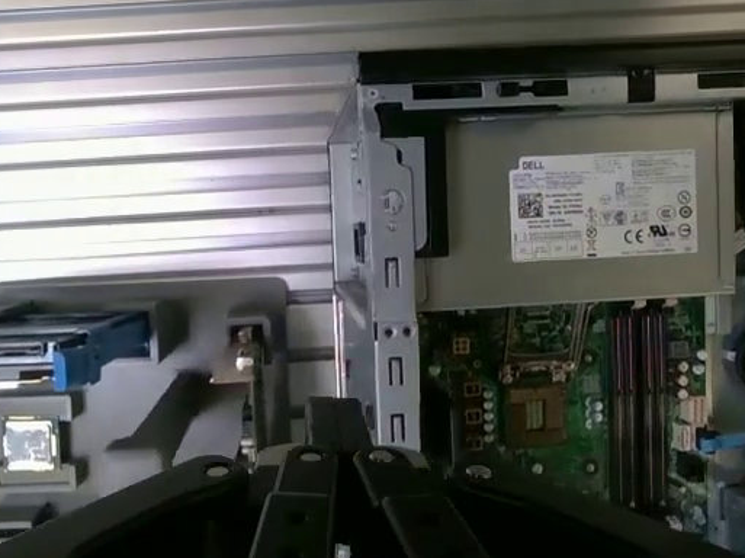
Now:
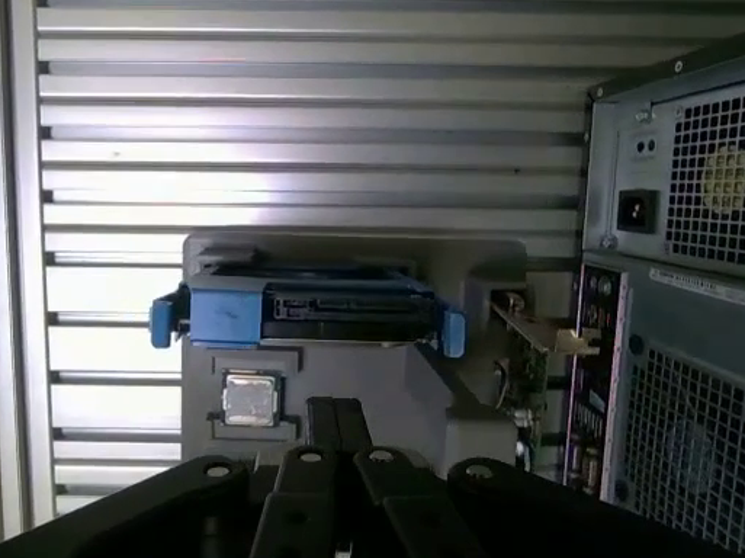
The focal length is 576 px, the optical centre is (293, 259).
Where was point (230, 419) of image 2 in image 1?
[11, 465]
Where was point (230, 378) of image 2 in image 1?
[8, 425]
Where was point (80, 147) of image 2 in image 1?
out of view
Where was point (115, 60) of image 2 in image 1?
out of view
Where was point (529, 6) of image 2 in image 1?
[267, 63]
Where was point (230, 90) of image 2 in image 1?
[1, 157]
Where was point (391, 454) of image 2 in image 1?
on the gripper
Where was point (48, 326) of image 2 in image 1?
out of view
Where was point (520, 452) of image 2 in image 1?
hidden
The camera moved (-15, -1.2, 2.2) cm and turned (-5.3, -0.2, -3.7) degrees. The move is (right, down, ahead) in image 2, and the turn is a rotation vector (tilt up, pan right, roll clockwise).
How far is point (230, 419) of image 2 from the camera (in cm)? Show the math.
Same point in image 1: (11, 465)
Lens distortion: small
Corrected for the turn = (11, 465) rotated by (5.3, 0.2, 3.7) degrees = (10, 389)
Parallax in x = 10 - 230 = -220 px
Pixels from centre = 10 - 293 = -283 px
Depth = (focal length * move right - pixels from centre * move ahead) / parallax = (576 * (-15) - (-283) * 2.2) / (-220) = (-8640 - (-622.6)) / (-220) = -8017.4 / (-220) = 36.4 cm
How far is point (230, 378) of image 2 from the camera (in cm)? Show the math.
Same point in image 1: (8, 425)
Lens distortion: small
Corrected for the turn = (8, 425) rotated by (5.3, 0.2, 3.7) degrees = (8, 350)
Parallax in x = 8 - 230 = -222 px
Pixels from centre = 8 - 293 = -285 px
Depth = (focal length * move right - pixels from centre * move ahead) / parallax = (576 * (-15) - (-285) * 2.2) / (-222) = (-8640 - (-627)) / (-222) = -8013 / (-222) = 36.1 cm
